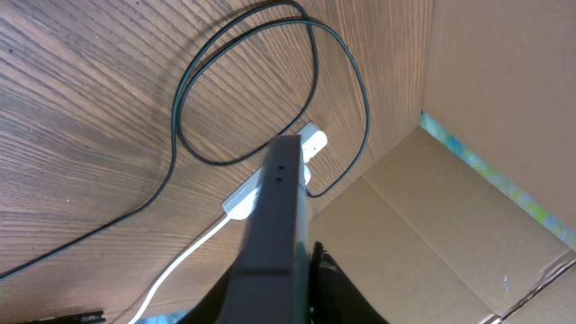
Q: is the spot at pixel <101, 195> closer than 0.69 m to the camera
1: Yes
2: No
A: 1
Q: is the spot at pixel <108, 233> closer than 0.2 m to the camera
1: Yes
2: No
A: 2
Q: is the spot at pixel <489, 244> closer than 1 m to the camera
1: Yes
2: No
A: 1
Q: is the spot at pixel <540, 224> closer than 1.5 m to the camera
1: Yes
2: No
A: 1
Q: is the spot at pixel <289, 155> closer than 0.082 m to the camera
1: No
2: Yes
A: 1
